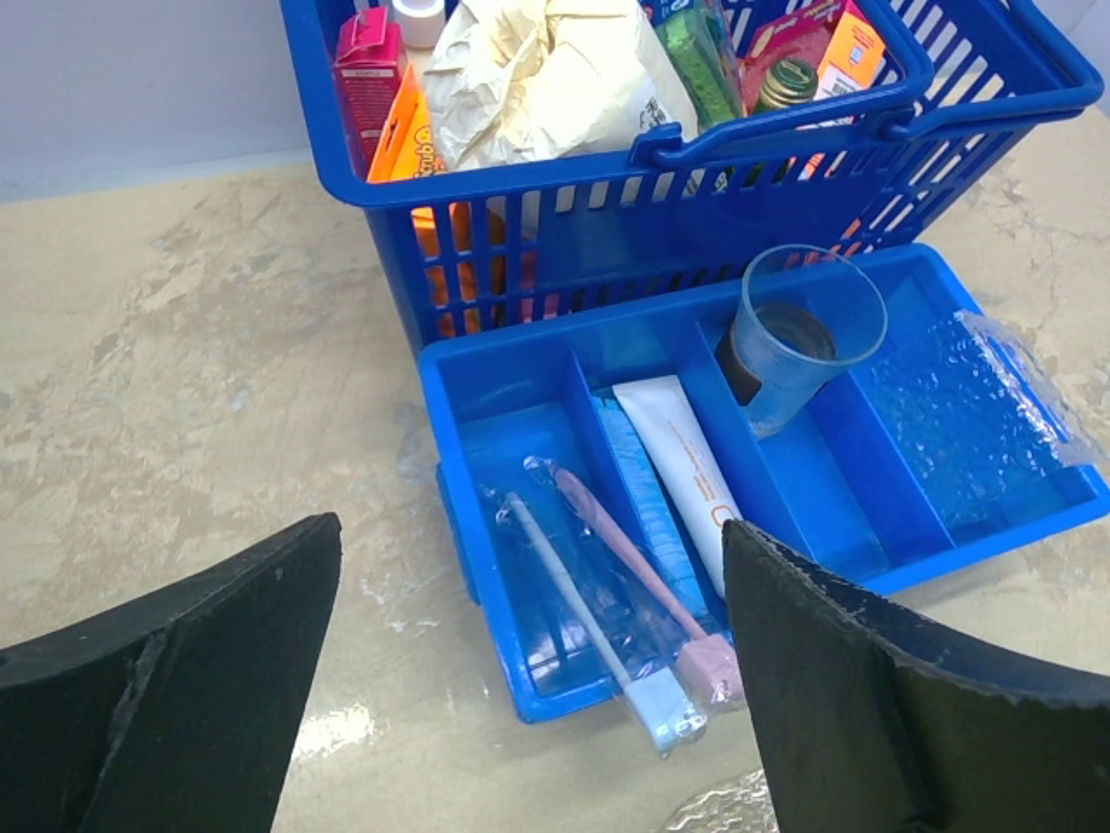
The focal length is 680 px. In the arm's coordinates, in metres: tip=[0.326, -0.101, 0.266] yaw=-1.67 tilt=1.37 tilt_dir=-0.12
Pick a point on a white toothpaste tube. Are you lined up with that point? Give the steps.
White toothpaste tube: pixel (656, 406)
Spot straight below the gripper: (509, 671)
Gap right in the image ≈ 0.090 m
Gap up in the image ≈ 0.176 m
Image right, in the arm's axes = (cos(yaw), sin(yaw)) = (cos(-1.67), sin(-1.67)) = (-0.099, -0.995)
Image up, in the arm's axes = (-sin(yaw), cos(yaw)) = (0.995, -0.099)
Move = gap right × image right + gap up × image up = 0.090 × (-0.099, -0.995) + 0.176 × (0.995, -0.099) = (0.166, -0.107) m
New position = tip + move = (0.326, -0.101) + (0.166, -0.107) = (0.492, -0.208) m
Length of the move = √(0.166² + (-0.107)²) = 0.197 m
Lined up (within 0.02 m)? 0.197 ≥ 0.02, so no
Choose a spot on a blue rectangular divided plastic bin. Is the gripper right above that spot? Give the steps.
Blue rectangular divided plastic bin: pixel (829, 485)
Spot straight below the gripper: (509, 671)
Gap right in the image ≈ 0.207 m
Gap up in the image ≈ 0.132 m
Image right, in the arm's axes = (cos(yaw), sin(yaw)) = (cos(-1.67), sin(-1.67)) = (-0.099, -0.995)
Image up, in the arm's axes = (-sin(yaw), cos(yaw)) = (0.995, -0.099)
Move = gap right × image right + gap up × image up = 0.207 × (-0.099, -0.995) + 0.132 × (0.995, -0.099) = (0.111, -0.219) m
New position = tip + move = (0.326, -0.101) + (0.111, -0.219) = (0.437, -0.320) m
Length of the move = √(0.111² + (-0.219)²) = 0.246 m
Lined up (within 0.02 m)? 0.246 ≥ 0.02, so no
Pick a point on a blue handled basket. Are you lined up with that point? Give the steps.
Blue handled basket: pixel (977, 70)
Spot straight below the gripper: (509, 671)
Gap right in the image ≈ 0.267 m
Gap up in the image ≈ 0.332 m
Image right, in the arm's axes = (cos(yaw), sin(yaw)) = (cos(-1.67), sin(-1.67)) = (-0.099, -0.995)
Image up, in the arm's axes = (-sin(yaw), cos(yaw)) = (0.995, -0.099)
Move = gap right × image right + gap up × image up = 0.267 × (-0.099, -0.995) + 0.332 × (0.995, -0.099) = (0.304, -0.299) m
New position = tip + move = (0.326, -0.101) + (0.304, -0.299) = (0.630, -0.400) m
Length of the move = √(0.304² + (-0.299)²) = 0.426 m
Lined up (within 0.02 m)? 0.426 ≥ 0.02, so no
